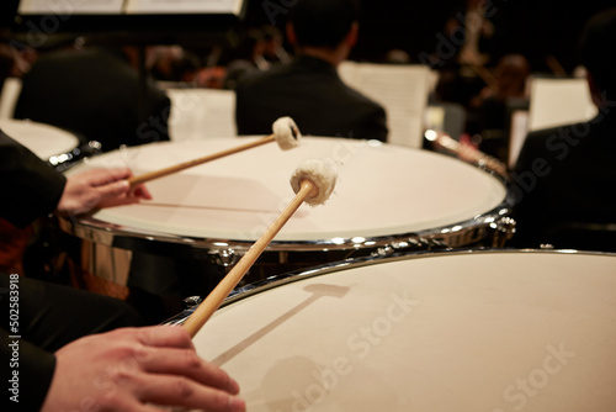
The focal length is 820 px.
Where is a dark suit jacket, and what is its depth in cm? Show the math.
Pixel: (94, 99)
Edges: (24, 79), (166, 119)
Size in the image = √((166 − 24)² + (119 − 79)²) = 148 px
Actual size ≈ 43.5 cm
Distance from the camera = focal length × actual size ÷ size in the image = 820 × 43.5 ÷ 148 = 241.0 cm
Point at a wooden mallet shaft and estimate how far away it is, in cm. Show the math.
Pixel: (245, 262)
Edges: (189, 332), (313, 183)
Size in the image = √((313 − 189)² + (332 − 183)²) = 194 px
Actual size ≈ 20.9 cm
Distance from the camera = focal length × actual size ÷ size in the image = 820 × 20.9 ÷ 194 = 88.3 cm
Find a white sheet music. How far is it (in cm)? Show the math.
Pixel: (394, 95)
Edges: (355, 62), (423, 128)
Size in the image = √((423 − 355)² + (128 − 62)²) = 95 px
Actual size ≈ 29.1 cm
Distance from the camera = focal length × actual size ÷ size in the image = 820 × 29.1 ÷ 95 = 251.2 cm
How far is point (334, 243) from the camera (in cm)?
116.2
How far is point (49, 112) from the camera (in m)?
2.39
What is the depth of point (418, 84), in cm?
244.8
